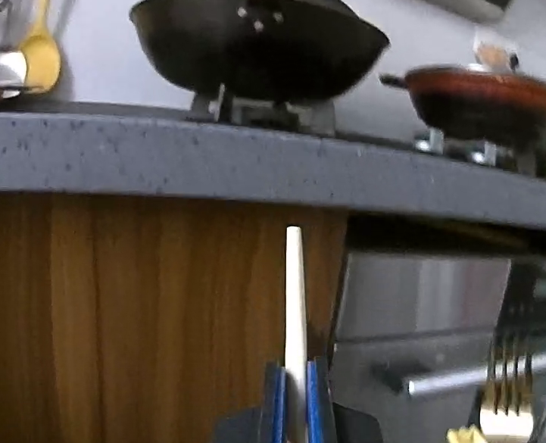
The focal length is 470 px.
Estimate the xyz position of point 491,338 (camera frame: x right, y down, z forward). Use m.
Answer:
(0.233, 0.122, 0.449)

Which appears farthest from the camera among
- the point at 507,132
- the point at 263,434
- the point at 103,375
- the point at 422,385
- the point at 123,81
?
the point at 123,81

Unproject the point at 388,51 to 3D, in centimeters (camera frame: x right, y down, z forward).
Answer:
(25.4, -38.7, 98.4)

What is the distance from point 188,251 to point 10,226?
0.401 ft

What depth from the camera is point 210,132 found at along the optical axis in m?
0.275

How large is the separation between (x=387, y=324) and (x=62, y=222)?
276 mm

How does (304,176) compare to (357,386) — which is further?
(357,386)

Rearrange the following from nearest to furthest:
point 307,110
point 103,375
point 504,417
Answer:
point 504,417 < point 103,375 < point 307,110

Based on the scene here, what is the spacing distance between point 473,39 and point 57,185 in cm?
112.5

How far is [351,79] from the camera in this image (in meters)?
0.602

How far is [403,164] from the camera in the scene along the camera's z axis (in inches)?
12.97

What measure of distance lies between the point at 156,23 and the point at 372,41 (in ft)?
0.873

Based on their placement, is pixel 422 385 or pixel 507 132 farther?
pixel 507 132

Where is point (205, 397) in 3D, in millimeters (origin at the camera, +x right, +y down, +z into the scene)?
(-53, 134, 340)

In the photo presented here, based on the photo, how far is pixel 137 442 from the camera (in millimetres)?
325

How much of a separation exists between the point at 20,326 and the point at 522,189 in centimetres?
42.6

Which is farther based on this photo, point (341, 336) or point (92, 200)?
point (341, 336)

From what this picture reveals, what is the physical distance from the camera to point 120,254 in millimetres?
296

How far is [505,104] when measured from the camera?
0.662 m

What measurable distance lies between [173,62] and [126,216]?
32.8cm

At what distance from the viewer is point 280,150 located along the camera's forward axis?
293mm

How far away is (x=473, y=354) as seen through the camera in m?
0.444

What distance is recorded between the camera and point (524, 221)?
0.393 meters
